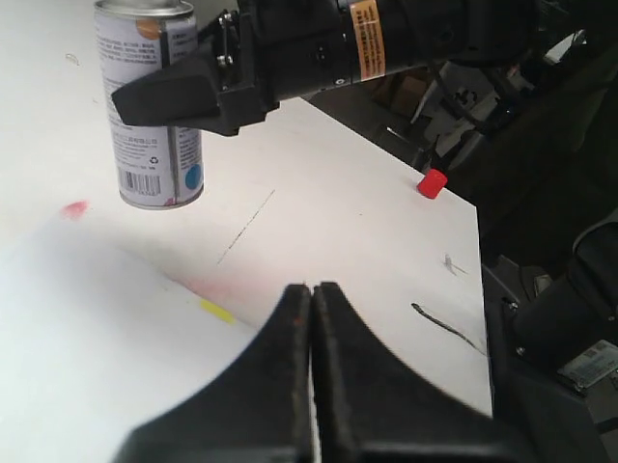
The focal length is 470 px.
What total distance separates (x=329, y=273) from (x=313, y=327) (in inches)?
15.66

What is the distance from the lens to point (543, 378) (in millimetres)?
509

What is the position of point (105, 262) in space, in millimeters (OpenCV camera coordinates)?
(-156, 41, 370)

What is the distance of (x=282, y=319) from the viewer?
95mm

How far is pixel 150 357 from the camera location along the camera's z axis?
32.8cm

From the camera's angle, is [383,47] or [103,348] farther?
[103,348]

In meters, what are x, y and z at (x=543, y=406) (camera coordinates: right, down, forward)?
(0.232, 0.194, 0.474)

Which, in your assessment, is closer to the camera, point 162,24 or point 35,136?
point 162,24

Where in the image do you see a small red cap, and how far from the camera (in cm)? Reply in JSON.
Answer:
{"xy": [432, 183], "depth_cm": 74.2}

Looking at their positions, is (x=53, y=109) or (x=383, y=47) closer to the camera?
(x=383, y=47)

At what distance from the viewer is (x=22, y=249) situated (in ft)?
1.13

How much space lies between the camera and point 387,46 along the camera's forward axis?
24.5cm

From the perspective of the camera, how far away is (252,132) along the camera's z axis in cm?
63.8

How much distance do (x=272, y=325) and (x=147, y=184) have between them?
0.721ft

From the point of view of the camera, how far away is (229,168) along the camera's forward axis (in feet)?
1.81

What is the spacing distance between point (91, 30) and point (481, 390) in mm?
640

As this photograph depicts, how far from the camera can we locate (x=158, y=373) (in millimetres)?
322

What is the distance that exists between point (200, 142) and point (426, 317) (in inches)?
13.10
